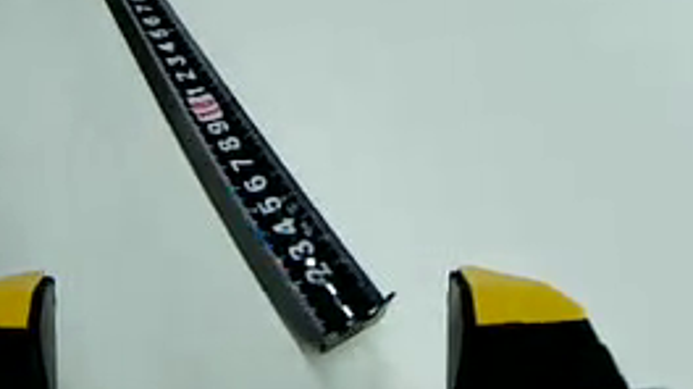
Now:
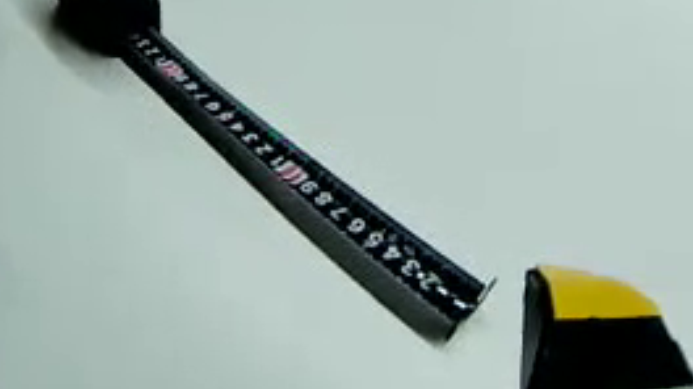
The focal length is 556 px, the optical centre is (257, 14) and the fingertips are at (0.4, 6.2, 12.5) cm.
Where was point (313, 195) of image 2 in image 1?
[219, 138]
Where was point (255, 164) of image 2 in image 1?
[170, 90]
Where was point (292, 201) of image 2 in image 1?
[194, 140]
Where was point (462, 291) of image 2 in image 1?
[355, 297]
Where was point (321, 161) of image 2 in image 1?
[241, 101]
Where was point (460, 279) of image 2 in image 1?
[357, 281]
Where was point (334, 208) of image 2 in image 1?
[237, 158]
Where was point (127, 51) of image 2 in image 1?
out of view
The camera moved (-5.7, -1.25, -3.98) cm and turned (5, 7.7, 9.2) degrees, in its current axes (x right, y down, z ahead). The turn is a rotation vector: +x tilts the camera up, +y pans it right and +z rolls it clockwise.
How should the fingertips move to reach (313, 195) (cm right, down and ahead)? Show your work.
In image 1: (219, 138)
Lens distortion: small
With the camera's turn undone = (219, 138) rotated by (-5, -7.7, -9.2) degrees = (167, 203)
Disparity in x = 167 - 313 = -146 px
Pixels from centre = 167 - 257 = -90 px
Depth = (focal length × move right - pixels from centre × move ahead) / disparity = (556 × (-5.7) - (-90) × (-3.98)) / (-146) = (-3169.2 - 358.2) / (-146) = -3527.4 / (-146) = 24.2 cm
Right of the camera ≈ 2.6 cm
Down from the camera ≈ 8.2 cm
From the fingertips = (right, down, depth) - fingertips = (2.6, 8.2, 24.2) - (0.4, 6.2, 12.5) = (2.2, 2.0, 11.7) cm
Between the fingers? no
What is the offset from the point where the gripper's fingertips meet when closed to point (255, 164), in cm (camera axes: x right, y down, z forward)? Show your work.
In image 1: (170, 90)
Lens distortion: small
With the camera's turn undone = (170, 90) rotated by (-5, -7.7, -9.2) degrees = (107, 163)
Disparity in x = 107 - 255 = -148 px
Pixels from centre = 107 - 257 = -150 px
Depth = (focal length × move right - pixels from centre × move ahead) / disparity = (556 × (-5.7) - (-150) × (-3.98)) / (-148) = (-3169.2 - 597) / (-148) = -3766.2 / (-148) = 25.4 cm
Right of the camera = (x - centre x) × depth / focal length = (255 - 257) × 25.4 / 556 = -0.1 cm
Down from the camera = (y - centre y) × depth / focal length = (164 - 14) × 25.4 / 556 = 6.9 cm
From the fingertips = (right, down, depth) - fingertips = (-0.1, 6.9, 25.4) - (0.4, 6.2, 12.5) = (-0.5, 0.7, 12.9) cm
Between the fingers? no
